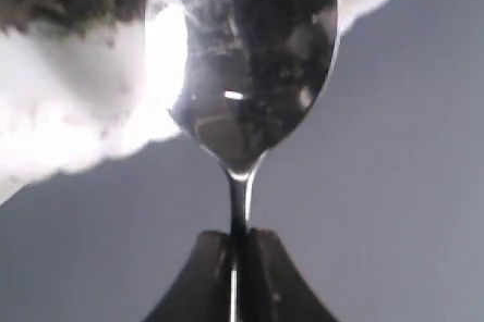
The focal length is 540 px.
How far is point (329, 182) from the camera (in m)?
0.560
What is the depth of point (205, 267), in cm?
9.7
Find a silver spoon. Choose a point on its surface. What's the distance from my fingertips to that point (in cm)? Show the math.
Where the fingertips would meet: at (238, 268), depth ≈ 12.0 cm
Silver spoon: at (241, 10), depth ≈ 10.6 cm
Ahead = object depth − fingertip depth = 10.6 − 12.0 = -1.4 cm
Right of the fingertips ≈ 0.1 cm
Down from the fingertips ≈ -5.5 cm
Straight-line distance = √(ahead² + right² + down²) = √((-1.4)² + 0.1² + (-5.5)²) = 5.7 cm
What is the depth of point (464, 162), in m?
0.532
